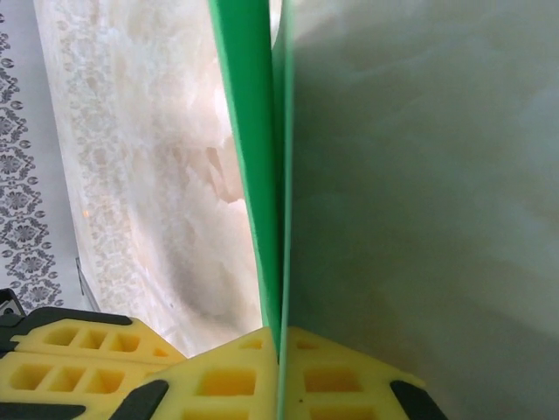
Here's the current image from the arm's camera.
What's the range from the camera to pixel column 302, row 54?
8.6 centimetres
What's the range from the camera to pixel column 123, row 106?
21.4 centimetres
What's the range from the camera to pixel column 22, row 170?
53.0 centimetres
What's the range from the camera to pixel column 109, row 99?
23.7 centimetres
What's the range from the camera to pixel column 79, row 267?
57.7 centimetres
What's the range from the camera to pixel column 314, row 24?
8.1 centimetres
